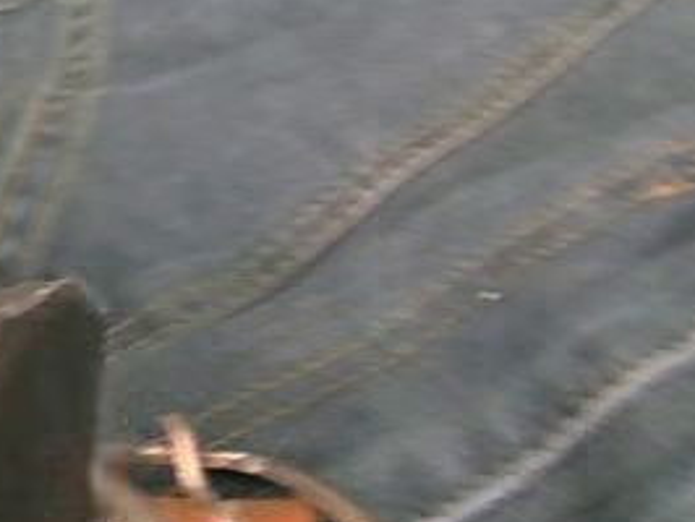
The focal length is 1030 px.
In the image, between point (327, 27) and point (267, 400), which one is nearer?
point (267, 400)

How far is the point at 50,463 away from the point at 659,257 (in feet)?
0.446

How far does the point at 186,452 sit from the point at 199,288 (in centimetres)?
5.9

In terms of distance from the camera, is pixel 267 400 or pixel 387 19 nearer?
pixel 267 400

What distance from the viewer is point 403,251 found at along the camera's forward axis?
0.208m

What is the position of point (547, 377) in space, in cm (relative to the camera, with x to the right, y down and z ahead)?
(3.5, 2.0, 18.1)

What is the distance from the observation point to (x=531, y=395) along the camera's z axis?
0.180 metres

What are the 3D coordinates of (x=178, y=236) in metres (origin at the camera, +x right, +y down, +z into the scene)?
(-0.036, -0.005, 0.220)

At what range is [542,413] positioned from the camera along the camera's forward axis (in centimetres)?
17.7

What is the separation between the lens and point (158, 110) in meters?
0.247

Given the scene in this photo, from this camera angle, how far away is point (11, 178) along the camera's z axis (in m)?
0.232

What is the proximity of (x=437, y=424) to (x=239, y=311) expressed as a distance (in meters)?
0.048

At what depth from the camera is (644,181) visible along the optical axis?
8.06 inches

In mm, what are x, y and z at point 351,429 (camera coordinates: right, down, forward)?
(1, 30, 183)

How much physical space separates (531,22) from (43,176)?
0.122 meters

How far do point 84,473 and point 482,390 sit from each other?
9.8cm

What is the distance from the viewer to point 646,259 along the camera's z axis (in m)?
0.192

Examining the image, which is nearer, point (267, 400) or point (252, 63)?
point (267, 400)

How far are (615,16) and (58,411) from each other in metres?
0.195

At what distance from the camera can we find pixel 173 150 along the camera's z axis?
0.238 meters

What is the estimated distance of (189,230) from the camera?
0.724 ft
